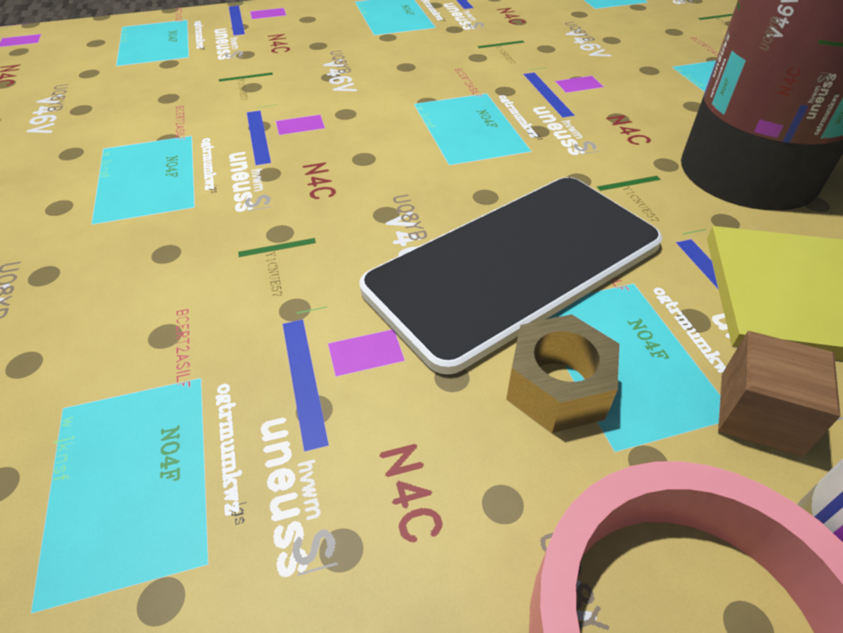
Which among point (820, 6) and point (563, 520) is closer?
point (563, 520)

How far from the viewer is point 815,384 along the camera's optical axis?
0.201 m

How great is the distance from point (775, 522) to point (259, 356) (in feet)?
0.637

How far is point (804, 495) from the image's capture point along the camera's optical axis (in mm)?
205

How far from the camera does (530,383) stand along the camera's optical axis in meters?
0.215

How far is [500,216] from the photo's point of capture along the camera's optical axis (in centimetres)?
30.0

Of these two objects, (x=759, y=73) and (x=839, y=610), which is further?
(x=759, y=73)

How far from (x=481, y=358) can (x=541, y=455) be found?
0.048 meters

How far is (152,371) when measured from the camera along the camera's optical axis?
0.798ft

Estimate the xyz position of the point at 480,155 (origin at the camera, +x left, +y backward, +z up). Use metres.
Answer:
(-0.036, -0.354, 0.097)

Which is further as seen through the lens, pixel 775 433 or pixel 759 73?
pixel 759 73

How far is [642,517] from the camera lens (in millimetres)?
194

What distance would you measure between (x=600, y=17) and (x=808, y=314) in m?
0.356

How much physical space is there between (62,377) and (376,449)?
136 mm

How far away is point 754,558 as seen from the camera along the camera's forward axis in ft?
0.620

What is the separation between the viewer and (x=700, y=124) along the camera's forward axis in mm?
320

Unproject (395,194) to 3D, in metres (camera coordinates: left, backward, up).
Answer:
(0.014, -0.327, 0.068)

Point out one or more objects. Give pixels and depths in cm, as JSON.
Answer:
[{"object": "nut", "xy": [572, 352], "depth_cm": 23.7}, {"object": "cube", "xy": [779, 393], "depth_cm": 19.9}]
